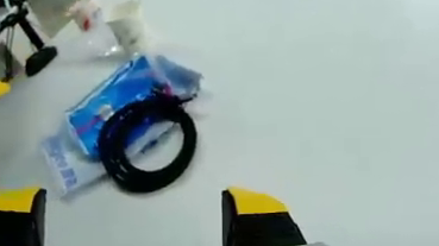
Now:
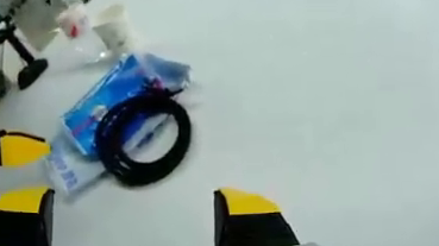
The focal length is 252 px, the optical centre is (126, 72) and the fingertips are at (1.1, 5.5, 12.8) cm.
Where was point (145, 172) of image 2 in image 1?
[147, 180]
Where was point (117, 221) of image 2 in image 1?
[115, 226]
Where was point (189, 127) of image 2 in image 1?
[195, 137]
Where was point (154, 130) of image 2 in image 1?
[158, 137]
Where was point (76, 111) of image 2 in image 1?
[81, 109]
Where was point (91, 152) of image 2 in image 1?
[93, 153]
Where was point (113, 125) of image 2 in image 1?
[118, 127]
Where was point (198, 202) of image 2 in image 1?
[197, 215]
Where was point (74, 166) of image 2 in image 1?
[75, 165]
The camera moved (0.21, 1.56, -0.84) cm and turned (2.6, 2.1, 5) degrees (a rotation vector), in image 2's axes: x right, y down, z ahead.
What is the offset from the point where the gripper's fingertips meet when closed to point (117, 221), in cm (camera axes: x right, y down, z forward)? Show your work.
In image 1: (115, 226)
Lens distortion: too large to triangulate
Estimated depth: about 21.1 cm
Right of the camera: about -0.9 cm
Down from the camera: about 14.3 cm
Offset = (right, down, depth) - fingertips = (-0.9, 14.3, 21.1) - (1.1, 5.5, 12.8) = (-2.0, 8.8, 8.3) cm
If I closed now, would that point be between the fingertips? no
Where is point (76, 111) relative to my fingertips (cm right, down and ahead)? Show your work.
In image 1: (81, 109)
Lens distortion: small
With the camera's turn undone = (81, 109) rotated by (-2.6, -2.1, -5) degrees = (75, 125)
Parallax in y = 125 - 111 = 14 px
Pixels from centre = 125 - 72 = 53 px
Depth = (focal length * move down - pixels from centre * move ahead) / parallax = (252 * 1.56 - 53 * (-0.84)) / 14 = (393.12 - (-44.52)) / 14 = 437.64 / 14 = 31.3 cm
Right of the camera: about -6.4 cm
Down from the camera: about 4.9 cm
Offset = (right, down, depth) - fingertips = (-6.4, 4.9, 31.3) - (1.1, 5.5, 12.8) = (-7.5, -0.6, 18.5) cm
If I closed now, would that point be between the fingertips? no
